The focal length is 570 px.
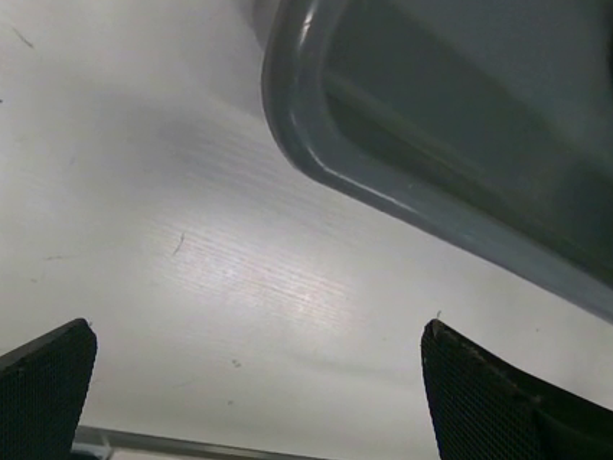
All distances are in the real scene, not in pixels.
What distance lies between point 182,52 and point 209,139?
53mm

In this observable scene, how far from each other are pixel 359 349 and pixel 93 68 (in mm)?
302

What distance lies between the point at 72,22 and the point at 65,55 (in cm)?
1.7

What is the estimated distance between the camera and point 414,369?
0.515 metres

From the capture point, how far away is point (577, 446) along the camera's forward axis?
0.074 meters

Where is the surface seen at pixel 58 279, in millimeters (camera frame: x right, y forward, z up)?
(-156, 346, -31)

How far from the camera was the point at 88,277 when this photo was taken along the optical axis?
13.92 inches

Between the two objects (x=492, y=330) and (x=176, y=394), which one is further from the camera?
(x=492, y=330)

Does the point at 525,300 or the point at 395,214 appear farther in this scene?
the point at 525,300

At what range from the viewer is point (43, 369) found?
111 mm

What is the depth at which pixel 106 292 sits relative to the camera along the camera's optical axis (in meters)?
0.363

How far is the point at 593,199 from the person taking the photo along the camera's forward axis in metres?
0.491

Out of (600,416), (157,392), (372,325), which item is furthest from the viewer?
(372,325)

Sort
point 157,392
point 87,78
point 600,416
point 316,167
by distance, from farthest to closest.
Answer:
point 157,392, point 87,78, point 316,167, point 600,416

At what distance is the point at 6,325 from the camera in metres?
0.347

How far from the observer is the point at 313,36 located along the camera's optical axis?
190 millimetres

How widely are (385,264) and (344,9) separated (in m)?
0.276

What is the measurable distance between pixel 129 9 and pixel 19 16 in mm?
54

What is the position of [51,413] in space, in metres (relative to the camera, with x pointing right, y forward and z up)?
(-0.054, 0.114, -0.039)

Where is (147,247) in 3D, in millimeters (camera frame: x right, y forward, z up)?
(-102, 360, -11)

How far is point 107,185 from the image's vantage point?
332 millimetres

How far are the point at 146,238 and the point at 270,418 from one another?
0.684 feet

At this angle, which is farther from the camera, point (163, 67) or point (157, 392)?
point (157, 392)
